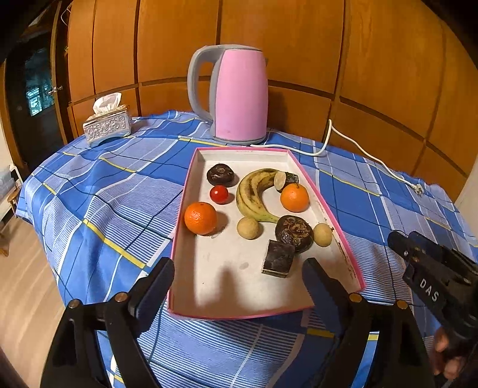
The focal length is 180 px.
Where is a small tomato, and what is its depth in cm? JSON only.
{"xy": [219, 194], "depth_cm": 24.7}
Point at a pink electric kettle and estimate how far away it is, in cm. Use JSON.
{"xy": [235, 95], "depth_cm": 33.8}
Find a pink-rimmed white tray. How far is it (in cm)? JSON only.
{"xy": [226, 274], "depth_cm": 18.0}
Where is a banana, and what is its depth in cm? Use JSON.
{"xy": [254, 194], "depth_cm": 24.3}
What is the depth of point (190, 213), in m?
0.196
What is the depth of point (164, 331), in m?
0.134
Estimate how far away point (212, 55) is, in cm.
28.2
